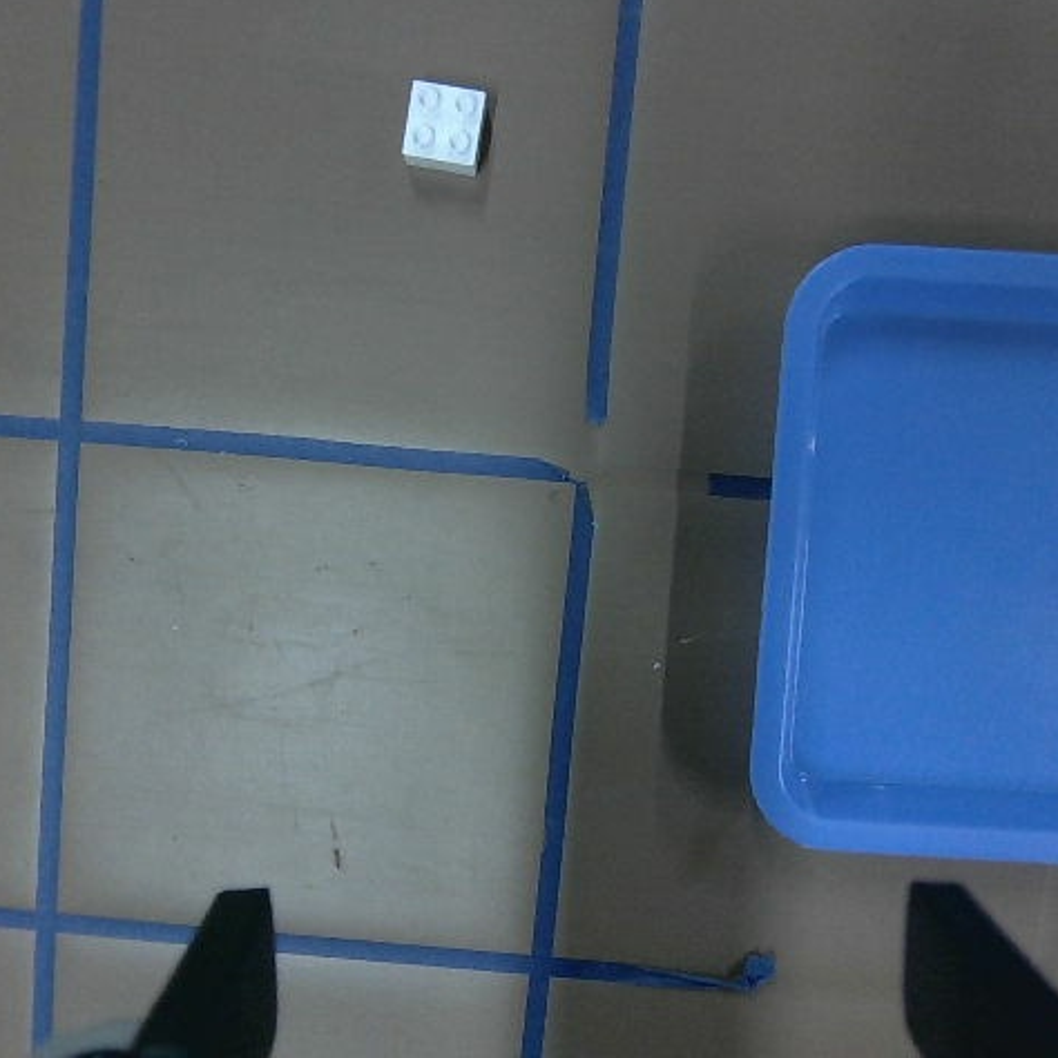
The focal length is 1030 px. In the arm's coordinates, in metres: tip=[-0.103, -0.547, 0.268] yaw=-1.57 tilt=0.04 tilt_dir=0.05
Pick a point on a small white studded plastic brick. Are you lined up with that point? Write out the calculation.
Small white studded plastic brick: at (447, 114)
Going straight down, the gripper lands at: (551, 614)
Offset right in the picture ~ -0.039 m
Offset up in the picture ~ 0.201 m
Picture right, in the arm's axes = (cos(yaw), sin(yaw)) = (cos(-1.57), sin(-1.57)) = (0.001, -1.000)
Picture up, in the arm's axes = (-sin(yaw), cos(yaw)) = (1.000, 0.001)
Move = offset right * picture right + offset up * picture up = -0.039 * (0.001, -1.000) + 0.201 * (1.000, 0.001) = (0.201, 0.039) m
New position = tip + move = (-0.103, -0.547) + (0.201, 0.039) = (0.098, -0.508) m
Length of the move = sqrt(0.201**2 + 0.039**2) = 0.205 m
Lined up (within 0.02 m)? 0.205 >= 0.02, so no
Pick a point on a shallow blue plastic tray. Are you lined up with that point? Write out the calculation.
Shallow blue plastic tray: at (992, 666)
Going straight down, the gripper lands at: (551, 614)
Offset right in the picture ~ 0.183 m
Offset up in the picture ~ -0.024 m
Picture right, in the arm's axes = (cos(yaw), sin(yaw)) = (cos(-1.57), sin(-1.57)) = (0.001, -1.000)
Picture up, in the arm's axes = (-sin(yaw), cos(yaw)) = (1.000, 0.001)
Move = offset right * picture right + offset up * picture up = 0.183 * (0.001, -1.000) + (-0.024) * (1.000, 0.001) = (-0.024, -0.183) m
New position = tip + move = (-0.103, -0.547) + (-0.024, -0.183) = (-0.127, -0.730) m
Length of the move = sqrt((-0.024)**2 + (-0.183)**2) = 0.185 m
Lined up (within 0.02 m)? 0.185 >= 0.02, so no
